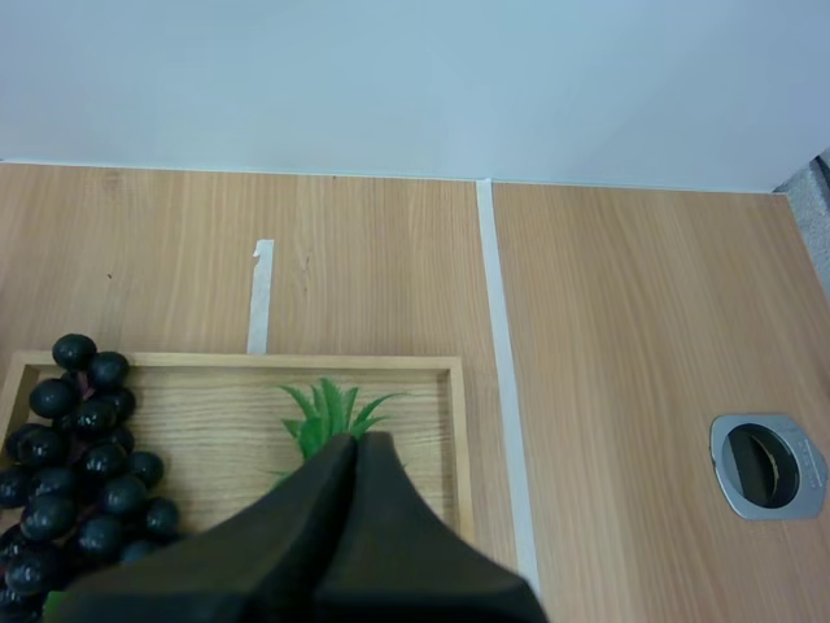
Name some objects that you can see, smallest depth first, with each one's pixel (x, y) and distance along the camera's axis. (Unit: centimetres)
black grape bunch: [81, 486]; 24.4 cm
green pineapple: [328, 414]; 25.4 cm
wooden tray: [219, 435]; 29.7 cm

